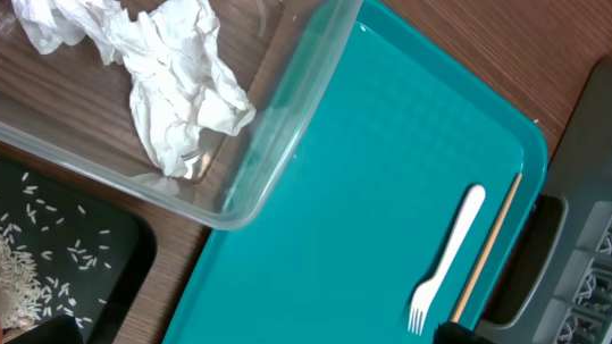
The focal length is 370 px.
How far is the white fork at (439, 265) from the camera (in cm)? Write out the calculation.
Actual span ≈ 16.1 cm
Opposite edges: (409, 331), (478, 185)
Span in the image = √((478 - 409)² + (331 - 185)²) = 161 px
Depth = focal length · actual span / span in the image = 370 · 16.1 / 161 = 37.0 cm
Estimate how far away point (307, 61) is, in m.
0.208
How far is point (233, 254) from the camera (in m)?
0.302
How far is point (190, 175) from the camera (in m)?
0.272
